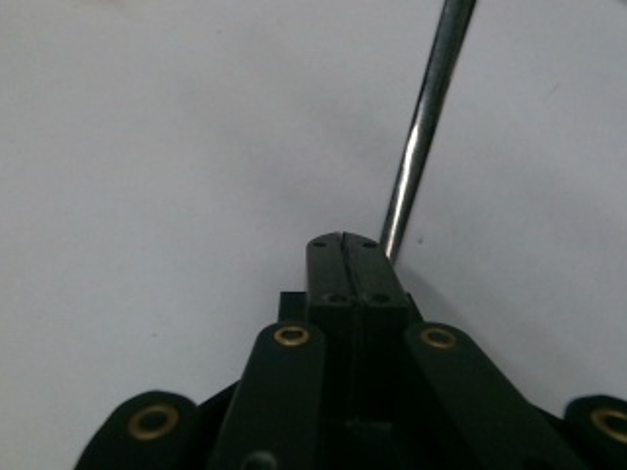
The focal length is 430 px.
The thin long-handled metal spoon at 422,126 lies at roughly 130 mm from the camera.
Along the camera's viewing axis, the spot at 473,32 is 142 mm out.
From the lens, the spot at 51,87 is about 136 mm away.
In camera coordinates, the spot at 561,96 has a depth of 134 mm.
